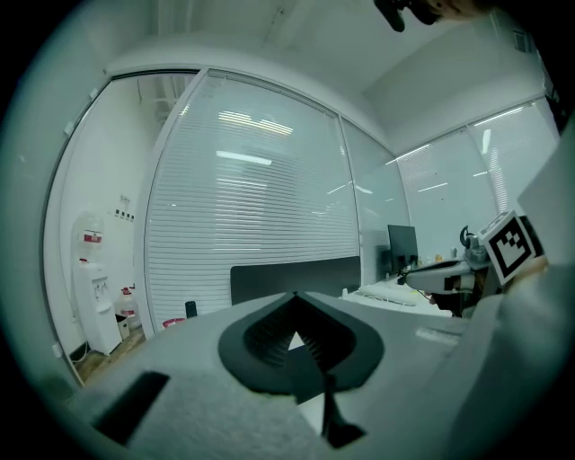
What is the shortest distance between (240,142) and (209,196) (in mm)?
340

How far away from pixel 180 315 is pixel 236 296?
0.274 metres

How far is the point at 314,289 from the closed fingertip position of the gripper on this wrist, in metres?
0.639

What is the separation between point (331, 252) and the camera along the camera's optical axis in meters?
0.806

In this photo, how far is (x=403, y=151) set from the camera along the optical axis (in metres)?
1.496

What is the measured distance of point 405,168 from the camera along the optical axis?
1533 millimetres

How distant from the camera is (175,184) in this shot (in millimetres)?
477

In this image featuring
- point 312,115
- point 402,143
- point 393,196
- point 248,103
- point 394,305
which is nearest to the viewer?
point 394,305

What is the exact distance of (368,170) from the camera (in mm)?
1156

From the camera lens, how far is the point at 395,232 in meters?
0.946

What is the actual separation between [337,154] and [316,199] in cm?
47.7

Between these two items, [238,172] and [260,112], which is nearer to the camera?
[238,172]

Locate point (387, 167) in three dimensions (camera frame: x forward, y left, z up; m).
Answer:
(1.403, -1.195, 0.740)

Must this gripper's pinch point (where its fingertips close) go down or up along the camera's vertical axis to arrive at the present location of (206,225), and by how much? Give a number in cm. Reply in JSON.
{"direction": "up", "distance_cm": 5.8}

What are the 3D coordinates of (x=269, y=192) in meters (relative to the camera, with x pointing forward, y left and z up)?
(0.673, 0.113, 0.174)

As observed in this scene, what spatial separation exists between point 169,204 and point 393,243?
1.397 metres

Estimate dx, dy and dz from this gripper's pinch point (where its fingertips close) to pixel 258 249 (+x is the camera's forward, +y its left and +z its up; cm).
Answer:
(50.4, 16.1, -5.0)

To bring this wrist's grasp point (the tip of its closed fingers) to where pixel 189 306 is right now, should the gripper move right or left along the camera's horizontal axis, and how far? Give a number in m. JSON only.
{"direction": "left", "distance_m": 0.390}

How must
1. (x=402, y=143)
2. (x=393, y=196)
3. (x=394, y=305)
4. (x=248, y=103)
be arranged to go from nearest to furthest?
(x=394, y=305), (x=248, y=103), (x=393, y=196), (x=402, y=143)

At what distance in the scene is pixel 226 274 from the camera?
53.8 cm

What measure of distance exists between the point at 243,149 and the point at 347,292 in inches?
40.23

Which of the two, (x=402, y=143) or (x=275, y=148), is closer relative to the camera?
(x=275, y=148)

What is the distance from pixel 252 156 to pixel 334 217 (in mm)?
611

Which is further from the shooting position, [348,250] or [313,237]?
[348,250]

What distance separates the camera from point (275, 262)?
64.0cm

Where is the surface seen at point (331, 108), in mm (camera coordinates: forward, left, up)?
(1054, -390, 1168)

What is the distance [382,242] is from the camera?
3.598 feet
